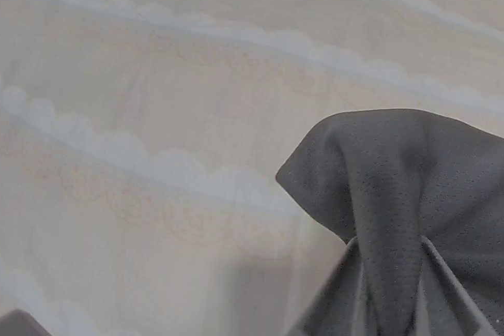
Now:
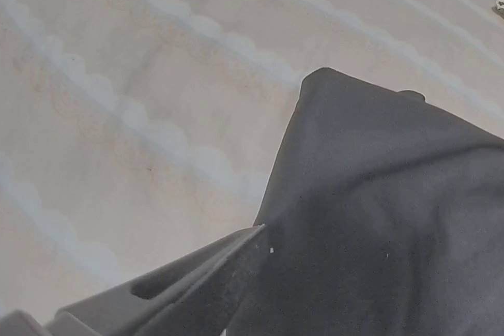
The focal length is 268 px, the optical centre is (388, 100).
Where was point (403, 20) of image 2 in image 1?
out of view
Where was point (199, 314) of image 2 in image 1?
on the gripper
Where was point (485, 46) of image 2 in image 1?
[439, 6]
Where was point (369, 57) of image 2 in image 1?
[222, 73]
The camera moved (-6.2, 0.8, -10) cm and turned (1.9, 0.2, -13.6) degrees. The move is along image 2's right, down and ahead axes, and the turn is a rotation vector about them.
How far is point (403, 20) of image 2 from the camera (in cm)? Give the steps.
Same point in image 1: out of view, so can't triangulate
Depth ≈ 26.3 cm
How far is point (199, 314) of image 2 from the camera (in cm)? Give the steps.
Same point in image 1: it moves with the camera, so can't triangulate
Depth ≈ 4.9 cm
